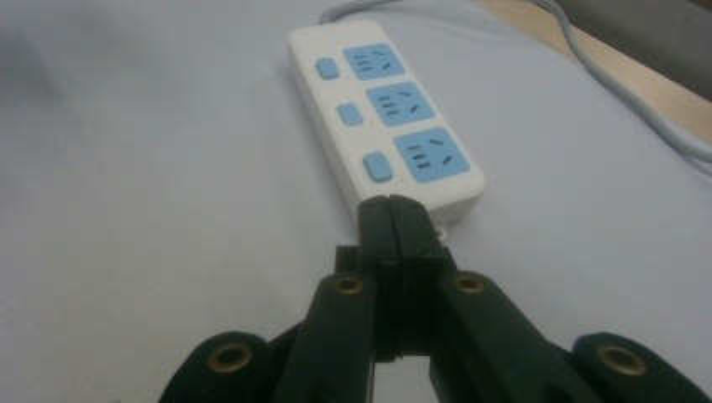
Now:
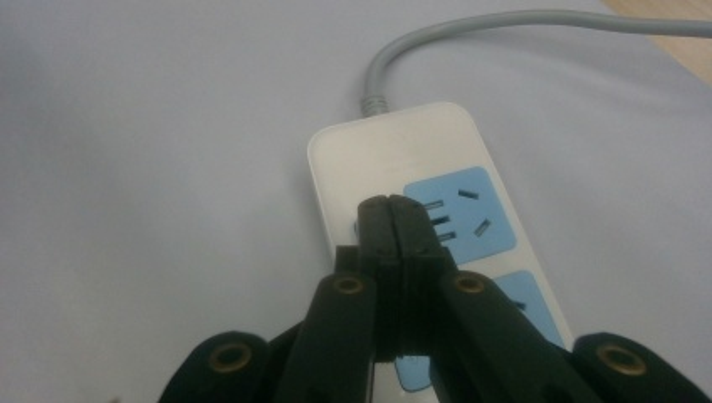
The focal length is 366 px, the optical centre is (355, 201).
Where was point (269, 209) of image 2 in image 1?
[264, 83]
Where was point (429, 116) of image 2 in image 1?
[356, 24]
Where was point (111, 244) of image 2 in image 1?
[164, 99]
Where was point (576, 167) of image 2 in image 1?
[450, 66]
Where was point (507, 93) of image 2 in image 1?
[408, 34]
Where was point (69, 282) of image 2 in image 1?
[138, 117]
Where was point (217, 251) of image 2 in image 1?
[232, 102]
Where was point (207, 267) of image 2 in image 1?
[226, 109]
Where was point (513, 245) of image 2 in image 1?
[404, 73]
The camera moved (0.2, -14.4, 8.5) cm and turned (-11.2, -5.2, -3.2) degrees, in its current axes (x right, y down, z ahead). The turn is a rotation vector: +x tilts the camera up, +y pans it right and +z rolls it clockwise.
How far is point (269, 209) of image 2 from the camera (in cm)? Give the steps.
In image 1: (264, 83)
Lens distortion: small
Without the rotation = (264, 83) rotated by (11.2, 5.2, 3.2) degrees = (301, -4)
Disparity in y = -4 − 209 = -213 px
Pixels from centre = -4 − 201 = -205 px
Depth = (focal length × move down − pixels from centre × move ahead) ÷ disparity = (366 × (-14.4) − (-205) × 8.5) ÷ (-213) = (-5270.4 − (-1742.5)) ÷ (-213) = -3527.9 ÷ (-213) = 16.6 cm
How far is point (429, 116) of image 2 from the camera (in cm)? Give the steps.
In image 1: (356, 24)
Lens distortion: small
Without the rotation = (356, 24) rotated by (11.2, 5.2, 3.2) degrees = (405, -75)
Disparity in y = -75 − 116 = -191 px
Pixels from centre = -75 − 201 = -276 px
Depth = (focal length × move down − pixels from centre × move ahead) ÷ disparity = (366 × (-14.4) − (-276) × 8.5) ÷ (-191) = (-5270.4 − (-2346)) ÷ (-191) = -2924.4 ÷ (-191) = 15.3 cm
